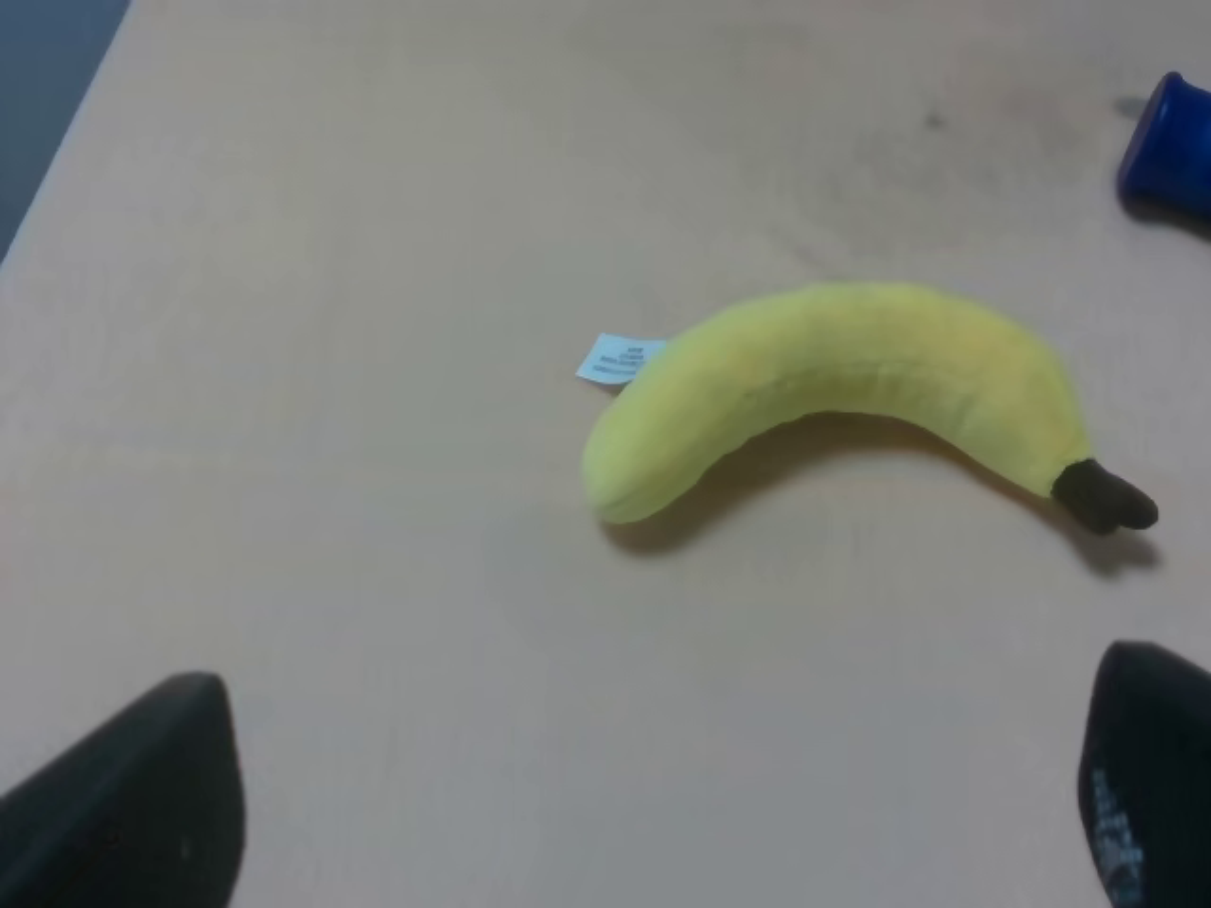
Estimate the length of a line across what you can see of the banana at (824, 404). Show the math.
True size ≈ 15.3 cm
Endpoints: (615, 400), (1076, 410)
Size in pixels = √((1076 - 615)² + (410 - 400)²) = 461 px
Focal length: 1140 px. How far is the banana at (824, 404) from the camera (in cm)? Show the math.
Distance = focal length × true size / size in pixels = 1140 × 15.3 / 461 = 37.8 cm
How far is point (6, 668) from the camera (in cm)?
35.7
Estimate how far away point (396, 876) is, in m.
0.329
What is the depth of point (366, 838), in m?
0.334
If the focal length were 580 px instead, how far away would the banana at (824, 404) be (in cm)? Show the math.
Distance = focal length × true size / size in pixels = 580 × 15.3 / 461 = 19.2 cm
